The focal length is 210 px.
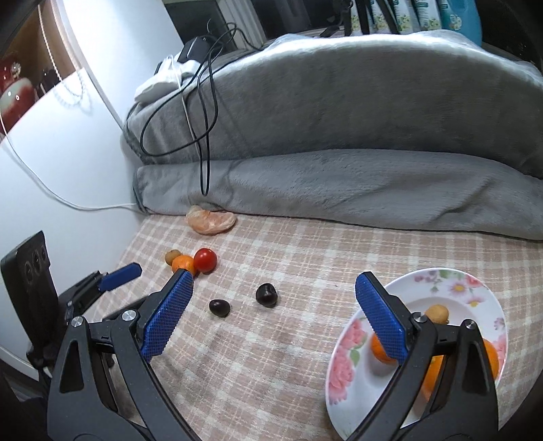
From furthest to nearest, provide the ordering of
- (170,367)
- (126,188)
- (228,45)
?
(228,45), (126,188), (170,367)

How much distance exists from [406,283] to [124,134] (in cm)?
53.7

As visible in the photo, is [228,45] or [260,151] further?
[228,45]

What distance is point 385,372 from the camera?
124 millimetres

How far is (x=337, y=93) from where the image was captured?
18.4cm

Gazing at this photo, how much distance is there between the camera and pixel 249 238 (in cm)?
28.7

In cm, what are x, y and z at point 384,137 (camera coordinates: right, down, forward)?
(12.7, -8.6, 20.2)

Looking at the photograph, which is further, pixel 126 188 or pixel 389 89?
pixel 126 188

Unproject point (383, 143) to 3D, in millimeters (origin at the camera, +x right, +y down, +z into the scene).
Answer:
(128, -82, 207)

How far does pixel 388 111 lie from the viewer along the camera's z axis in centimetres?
17.4

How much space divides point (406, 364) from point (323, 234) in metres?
0.21

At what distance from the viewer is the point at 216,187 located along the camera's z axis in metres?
0.31

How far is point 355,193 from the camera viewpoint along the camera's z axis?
223mm

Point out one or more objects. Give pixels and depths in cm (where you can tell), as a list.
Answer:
- white wall (68,163)
- floral plate (342,376): 12.2 cm
- small brown fruit (437,312): 12.0 cm
- dark fruits (219,307): 21.3 cm

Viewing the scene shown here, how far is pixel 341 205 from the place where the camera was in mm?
233

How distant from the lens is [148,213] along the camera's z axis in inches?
17.26

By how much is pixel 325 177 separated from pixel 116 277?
0.886ft

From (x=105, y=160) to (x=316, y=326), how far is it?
0.49 meters
